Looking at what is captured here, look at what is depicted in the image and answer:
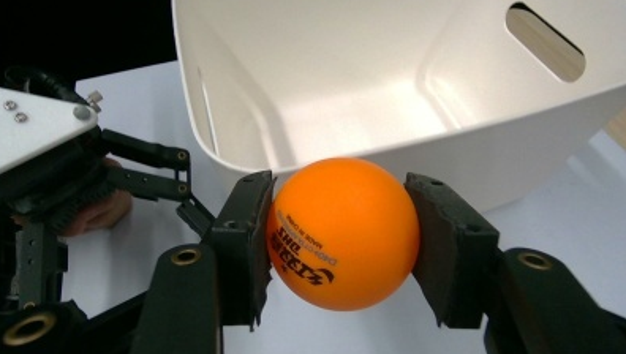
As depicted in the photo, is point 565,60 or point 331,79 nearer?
point 331,79

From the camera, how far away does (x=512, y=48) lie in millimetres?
287

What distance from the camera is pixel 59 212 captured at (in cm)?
19.4

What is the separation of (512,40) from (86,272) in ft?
1.288

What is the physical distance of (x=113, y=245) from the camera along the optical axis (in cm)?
27.7

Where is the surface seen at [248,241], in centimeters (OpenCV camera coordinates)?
(-1.1, 1.1, 6.1)

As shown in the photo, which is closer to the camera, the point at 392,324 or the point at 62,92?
the point at 62,92

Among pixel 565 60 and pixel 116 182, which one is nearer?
pixel 116 182

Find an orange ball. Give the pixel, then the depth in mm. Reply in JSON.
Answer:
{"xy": [342, 234], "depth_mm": 67}

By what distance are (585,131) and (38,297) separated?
1.045 ft

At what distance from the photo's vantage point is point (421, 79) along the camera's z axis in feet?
1.205

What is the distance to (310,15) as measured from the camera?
0.283m

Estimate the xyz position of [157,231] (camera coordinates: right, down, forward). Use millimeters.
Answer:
(-130, 46, 285)

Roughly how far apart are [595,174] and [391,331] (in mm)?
241

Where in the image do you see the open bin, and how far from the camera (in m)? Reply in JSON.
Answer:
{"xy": [411, 84], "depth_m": 0.368}

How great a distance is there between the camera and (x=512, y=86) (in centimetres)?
29.4

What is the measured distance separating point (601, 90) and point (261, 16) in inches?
8.76

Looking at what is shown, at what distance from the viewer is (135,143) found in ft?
0.687

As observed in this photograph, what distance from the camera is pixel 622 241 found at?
282 millimetres
